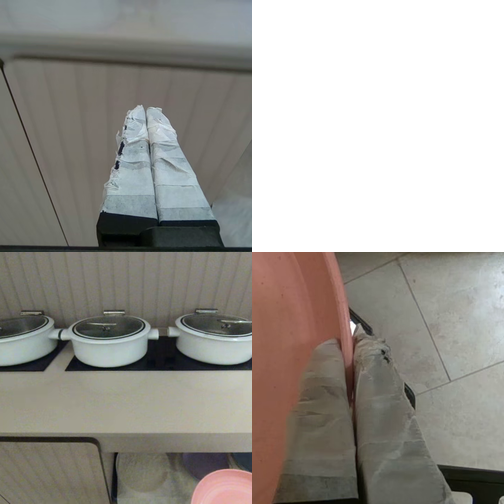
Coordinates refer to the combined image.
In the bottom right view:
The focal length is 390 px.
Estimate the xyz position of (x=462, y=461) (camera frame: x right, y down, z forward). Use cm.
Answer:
(20.8, 20.9, 103.1)

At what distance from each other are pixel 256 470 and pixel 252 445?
0.011 meters

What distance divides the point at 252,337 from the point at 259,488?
67 millimetres

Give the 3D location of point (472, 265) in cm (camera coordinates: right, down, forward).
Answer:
(21.4, -26.0, 93.6)

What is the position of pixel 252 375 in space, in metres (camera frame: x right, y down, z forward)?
(-0.053, -0.001, 0.160)

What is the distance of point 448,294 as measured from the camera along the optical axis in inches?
37.58

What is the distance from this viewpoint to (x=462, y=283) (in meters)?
0.947

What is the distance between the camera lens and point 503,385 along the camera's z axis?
98.9 centimetres

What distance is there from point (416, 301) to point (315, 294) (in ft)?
2.782

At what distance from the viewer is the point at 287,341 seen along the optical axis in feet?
0.492

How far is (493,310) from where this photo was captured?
954 millimetres

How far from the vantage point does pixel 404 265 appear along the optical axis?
37.30 inches

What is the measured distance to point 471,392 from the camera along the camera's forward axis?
3.275 ft

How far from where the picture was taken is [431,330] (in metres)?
0.975

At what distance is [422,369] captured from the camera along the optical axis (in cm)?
99.7

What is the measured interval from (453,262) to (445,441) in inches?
17.39

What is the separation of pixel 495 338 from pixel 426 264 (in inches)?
9.34
